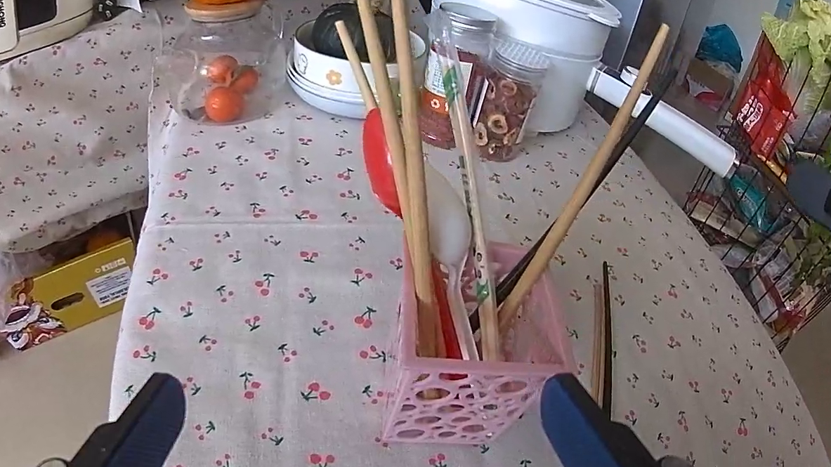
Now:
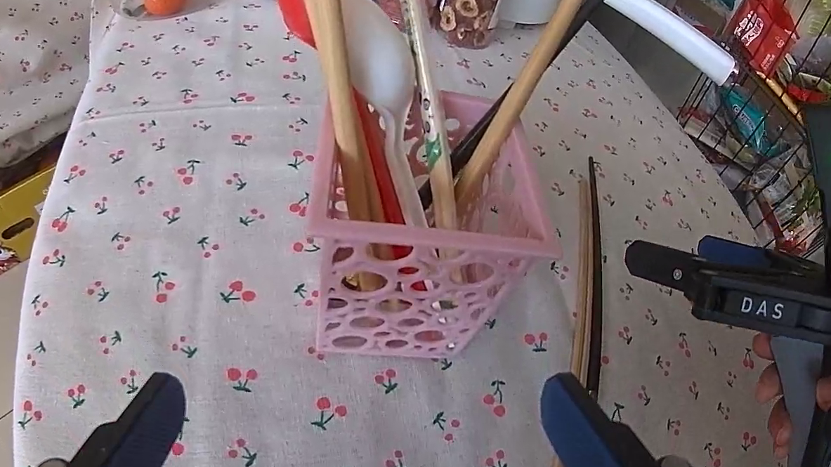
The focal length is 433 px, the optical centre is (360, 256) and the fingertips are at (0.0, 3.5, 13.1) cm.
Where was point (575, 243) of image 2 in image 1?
[590, 342]
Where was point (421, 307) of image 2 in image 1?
[471, 409]
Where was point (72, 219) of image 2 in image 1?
[159, 319]
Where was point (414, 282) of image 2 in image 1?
[468, 393]
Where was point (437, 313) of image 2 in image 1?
[482, 412]
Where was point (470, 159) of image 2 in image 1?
[509, 294]
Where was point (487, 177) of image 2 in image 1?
[522, 306]
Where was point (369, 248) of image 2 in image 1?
[440, 375]
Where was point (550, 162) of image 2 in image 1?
[569, 270]
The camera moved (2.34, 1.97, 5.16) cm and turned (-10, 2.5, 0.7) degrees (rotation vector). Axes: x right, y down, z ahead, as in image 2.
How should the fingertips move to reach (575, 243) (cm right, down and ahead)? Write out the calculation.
Match in image 1: (590, 342)
Lens distortion: too large to triangulate
Estimated depth ≈ 25.6 cm
Right of the camera ≈ 13.9 cm
Down from the camera ≈ -0.9 cm
Offset = (right, down, depth) − fingertips = (13.9, -0.9, 25.6) − (0.0, 3.5, 13.1) = (13.9, -4.4, 12.5) cm
Would closing now pinch that exact spot? no
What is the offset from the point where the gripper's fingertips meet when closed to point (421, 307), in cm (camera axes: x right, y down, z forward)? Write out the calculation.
Match in image 1: (471, 409)
Lens distortion: too large to triangulate
Estimated depth ≈ 16.1 cm
Right of the camera = (x − centre x) × depth / focal length = (421 − 360) × 16.1 / 433 = 2.3 cm
Down from the camera = (y − centre y) × depth / focal length = (307 − 256) × 16.1 / 433 = 1.9 cm
Offset = (right, down, depth) − fingertips = (2.3, 1.9, 16.1) − (0.0, 3.5, 13.1) = (2.3, -1.6, 3.0) cm
Would closing now pinch that exact spot? no
